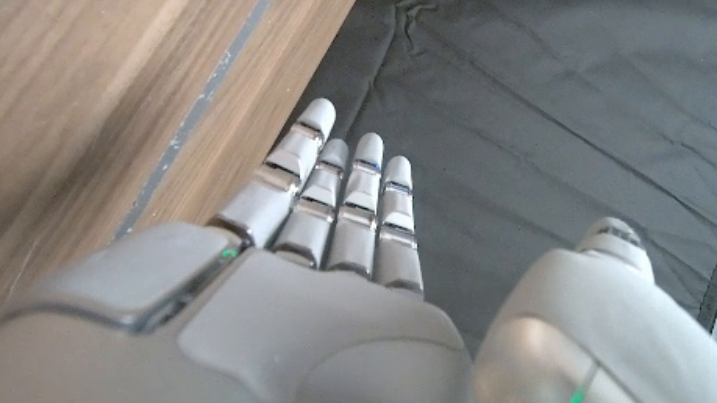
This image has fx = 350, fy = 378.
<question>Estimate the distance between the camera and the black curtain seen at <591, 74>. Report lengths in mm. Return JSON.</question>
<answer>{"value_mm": 589}</answer>
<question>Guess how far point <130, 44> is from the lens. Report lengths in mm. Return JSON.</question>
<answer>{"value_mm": 165}</answer>
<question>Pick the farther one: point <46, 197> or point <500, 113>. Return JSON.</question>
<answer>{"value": "point <500, 113>"}</answer>
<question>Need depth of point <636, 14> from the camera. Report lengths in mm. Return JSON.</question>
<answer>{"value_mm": 600}</answer>
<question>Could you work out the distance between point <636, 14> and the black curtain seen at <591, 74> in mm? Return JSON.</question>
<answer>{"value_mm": 153}</answer>
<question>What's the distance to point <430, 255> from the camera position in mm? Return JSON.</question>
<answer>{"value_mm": 554}</answer>
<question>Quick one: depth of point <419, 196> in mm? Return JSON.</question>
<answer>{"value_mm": 552}</answer>
